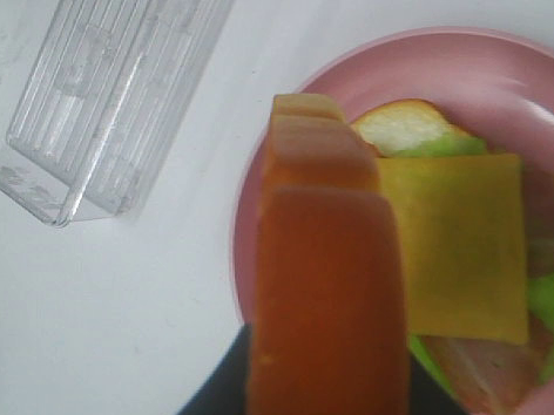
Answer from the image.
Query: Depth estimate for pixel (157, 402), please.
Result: 35.4 cm
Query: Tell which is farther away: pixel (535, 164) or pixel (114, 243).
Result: pixel (114, 243)
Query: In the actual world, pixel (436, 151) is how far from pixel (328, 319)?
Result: 21.0 cm
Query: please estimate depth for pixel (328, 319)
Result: 7.0 cm
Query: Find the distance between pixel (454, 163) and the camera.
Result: 24.6 cm
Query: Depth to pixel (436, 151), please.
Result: 26.5 cm
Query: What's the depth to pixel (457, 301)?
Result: 24.2 cm
